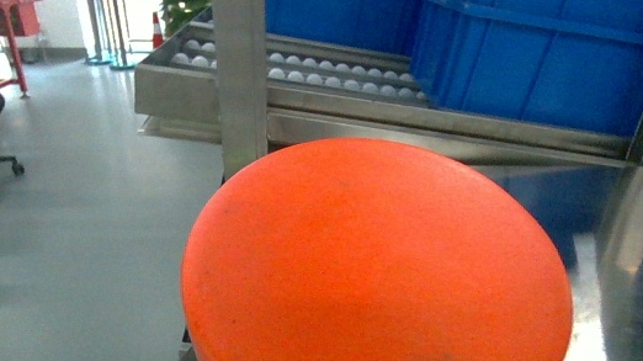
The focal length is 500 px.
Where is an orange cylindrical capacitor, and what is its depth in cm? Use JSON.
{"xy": [378, 303], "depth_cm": 6.1}
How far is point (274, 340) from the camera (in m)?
0.06
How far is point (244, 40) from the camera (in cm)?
63.7
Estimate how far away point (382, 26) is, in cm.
117.4
